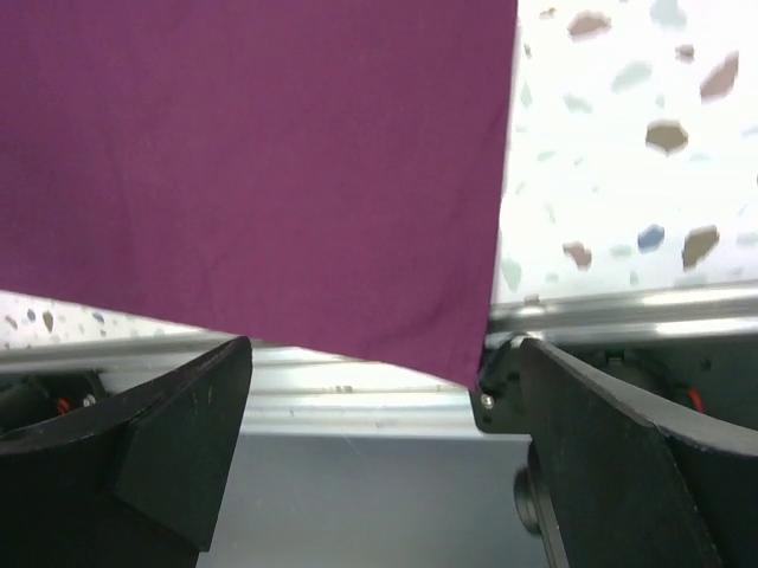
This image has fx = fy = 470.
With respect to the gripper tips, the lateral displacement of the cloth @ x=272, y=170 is 3.2 in left.
